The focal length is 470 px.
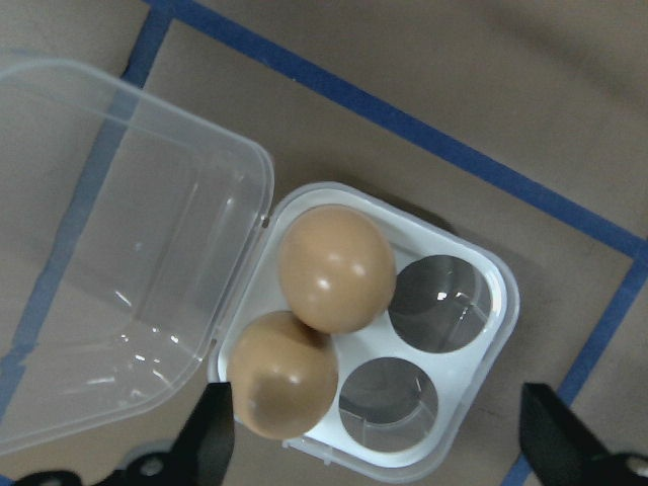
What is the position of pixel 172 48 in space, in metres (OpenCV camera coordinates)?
(-0.066, -0.082, 0.198)

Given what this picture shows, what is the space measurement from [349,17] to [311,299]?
0.403 feet

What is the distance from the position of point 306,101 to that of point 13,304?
16.0 cm

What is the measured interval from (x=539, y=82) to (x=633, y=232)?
80 mm

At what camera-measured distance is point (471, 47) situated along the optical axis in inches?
7.83

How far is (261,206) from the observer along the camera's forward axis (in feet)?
0.674

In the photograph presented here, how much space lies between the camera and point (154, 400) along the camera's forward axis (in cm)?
22.0

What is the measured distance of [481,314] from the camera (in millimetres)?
190

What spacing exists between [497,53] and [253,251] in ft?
0.436

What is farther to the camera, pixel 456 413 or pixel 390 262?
pixel 456 413

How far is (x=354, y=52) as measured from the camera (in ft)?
0.652

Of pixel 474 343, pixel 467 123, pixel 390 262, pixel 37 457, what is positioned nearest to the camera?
pixel 390 262

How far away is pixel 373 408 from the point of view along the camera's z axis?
21.0 cm

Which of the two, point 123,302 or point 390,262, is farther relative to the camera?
point 123,302

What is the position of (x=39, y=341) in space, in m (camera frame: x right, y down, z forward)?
(-0.132, 0.045, 0.215)

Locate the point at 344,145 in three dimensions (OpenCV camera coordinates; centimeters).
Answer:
(0.7, -4.3, 20.4)

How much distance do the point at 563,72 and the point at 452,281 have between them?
0.334 ft

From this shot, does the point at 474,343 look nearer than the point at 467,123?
Yes

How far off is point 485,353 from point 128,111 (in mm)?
179

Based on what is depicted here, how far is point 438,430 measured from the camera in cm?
18.8

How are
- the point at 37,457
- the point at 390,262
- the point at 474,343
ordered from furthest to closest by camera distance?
1. the point at 37,457
2. the point at 474,343
3. the point at 390,262

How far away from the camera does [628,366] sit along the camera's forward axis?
0.220 metres

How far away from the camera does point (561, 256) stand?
21.2cm
